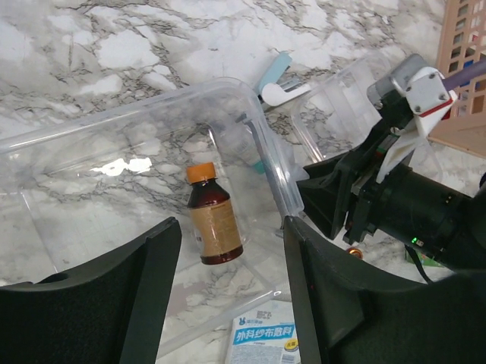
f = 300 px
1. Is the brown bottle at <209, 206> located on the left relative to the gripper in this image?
Yes
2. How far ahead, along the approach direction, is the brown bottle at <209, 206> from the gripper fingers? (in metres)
Approx. 0.086 m
